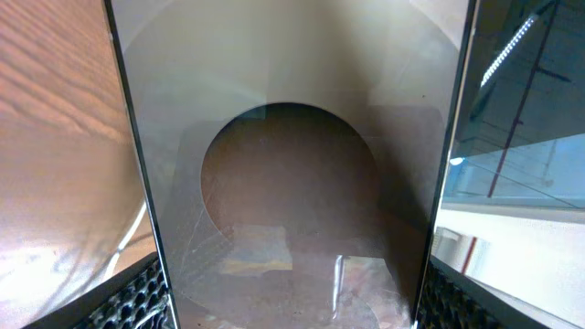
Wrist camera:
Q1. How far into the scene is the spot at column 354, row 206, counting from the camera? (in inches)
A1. 3.0

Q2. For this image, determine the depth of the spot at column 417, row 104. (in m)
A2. 0.068

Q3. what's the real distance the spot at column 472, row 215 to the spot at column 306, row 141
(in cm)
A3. 236.6

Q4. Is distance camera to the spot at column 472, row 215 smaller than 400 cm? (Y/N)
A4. Y

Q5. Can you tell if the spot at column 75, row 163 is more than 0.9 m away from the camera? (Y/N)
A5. N

